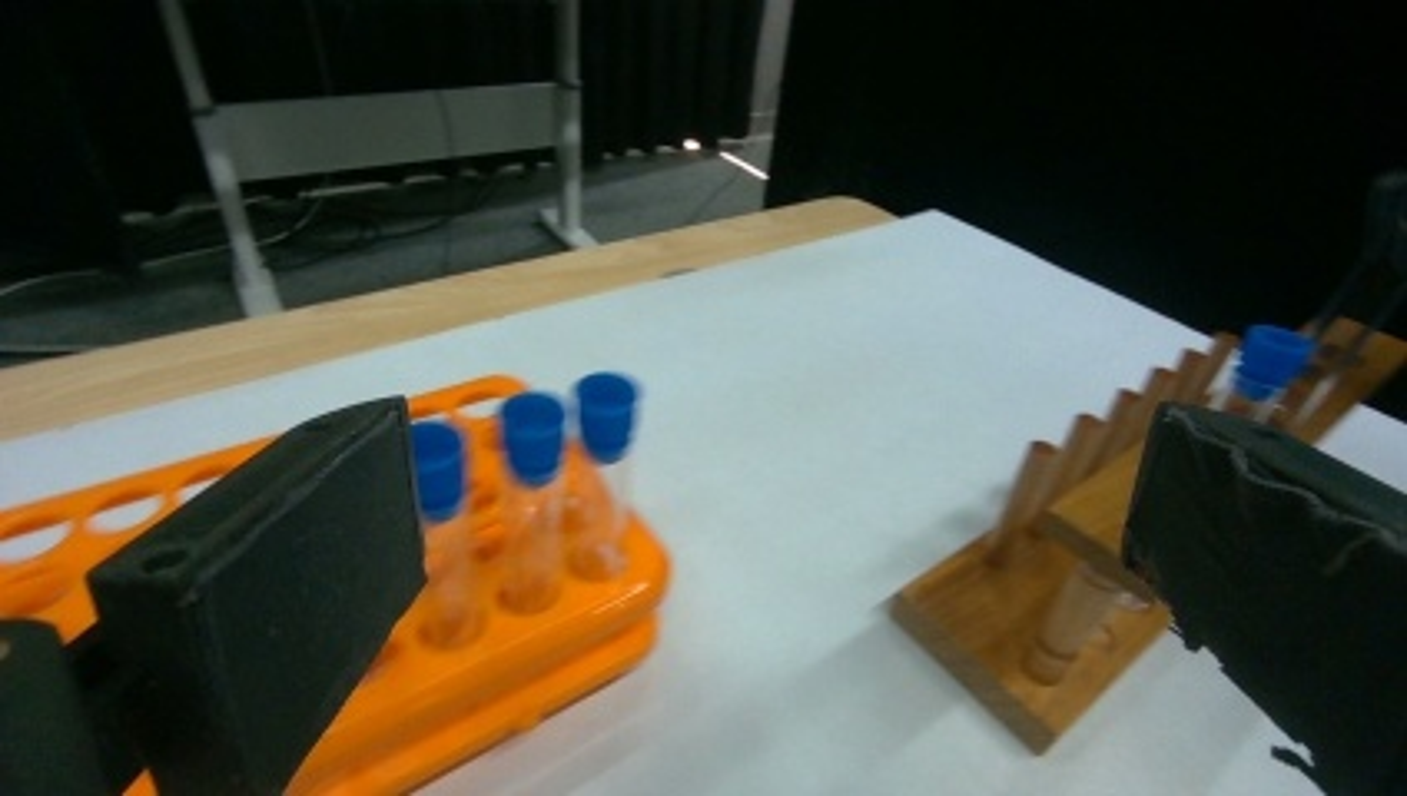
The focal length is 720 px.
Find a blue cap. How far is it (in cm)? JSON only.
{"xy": [529, 416], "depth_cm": 16.6}
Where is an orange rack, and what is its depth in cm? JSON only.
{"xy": [443, 701], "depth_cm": 18.6}
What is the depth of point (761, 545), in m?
0.297
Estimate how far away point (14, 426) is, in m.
0.333
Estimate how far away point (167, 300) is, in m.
1.530
